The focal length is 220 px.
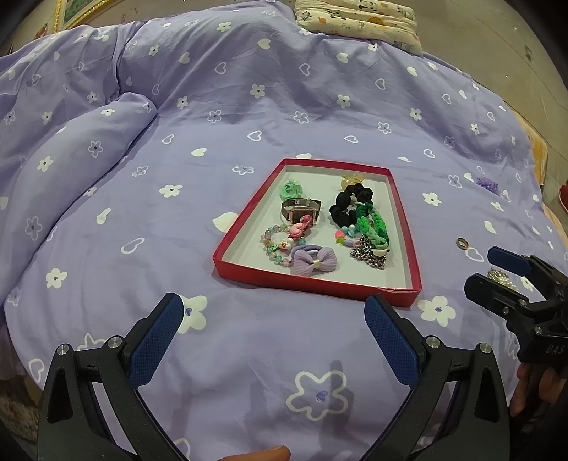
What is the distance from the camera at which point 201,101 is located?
533 millimetres

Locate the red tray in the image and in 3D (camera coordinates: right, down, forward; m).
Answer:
(316, 282), at (0.038, 0.044, 0.191)

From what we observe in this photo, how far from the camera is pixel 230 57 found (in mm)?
462

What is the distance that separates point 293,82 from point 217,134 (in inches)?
10.06

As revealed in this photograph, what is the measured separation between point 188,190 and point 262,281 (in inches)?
9.52

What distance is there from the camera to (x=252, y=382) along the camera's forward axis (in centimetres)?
13.8

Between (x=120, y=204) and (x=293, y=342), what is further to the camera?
(x=120, y=204)

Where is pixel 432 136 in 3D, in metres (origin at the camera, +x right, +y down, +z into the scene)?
(0.501, -0.306, 0.505)

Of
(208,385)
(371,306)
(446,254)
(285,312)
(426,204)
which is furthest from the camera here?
(426,204)

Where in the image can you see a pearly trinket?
(502, 278)

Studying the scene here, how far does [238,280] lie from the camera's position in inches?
8.74

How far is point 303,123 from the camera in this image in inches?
20.66

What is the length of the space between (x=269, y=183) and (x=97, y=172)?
0.428m

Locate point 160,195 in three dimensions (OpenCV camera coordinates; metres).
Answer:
(-0.203, -0.068, 0.353)

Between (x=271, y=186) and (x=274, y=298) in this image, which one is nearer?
(x=274, y=298)

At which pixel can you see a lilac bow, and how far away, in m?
[312, 262], 0.225 m

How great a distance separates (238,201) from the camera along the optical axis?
0.338 meters

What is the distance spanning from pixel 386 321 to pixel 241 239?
21.6 cm

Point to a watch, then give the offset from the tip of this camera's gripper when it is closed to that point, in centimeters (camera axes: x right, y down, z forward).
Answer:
(302, 213), offset (3.8, -6.1, 15.7)

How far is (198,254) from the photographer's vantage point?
25.2cm

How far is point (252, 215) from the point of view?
12.10 inches
